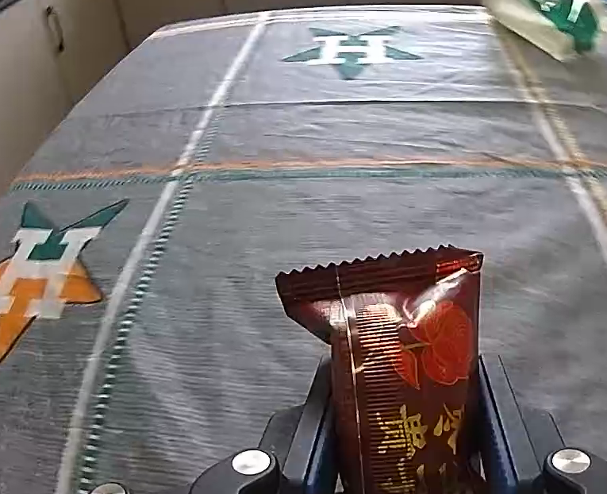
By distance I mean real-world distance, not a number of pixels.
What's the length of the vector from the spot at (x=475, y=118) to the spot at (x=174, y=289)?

About 19.2 cm

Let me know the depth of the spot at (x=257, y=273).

About 19.9 cm

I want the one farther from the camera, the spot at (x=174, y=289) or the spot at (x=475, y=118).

The spot at (x=475, y=118)

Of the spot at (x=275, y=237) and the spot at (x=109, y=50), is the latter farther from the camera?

Yes

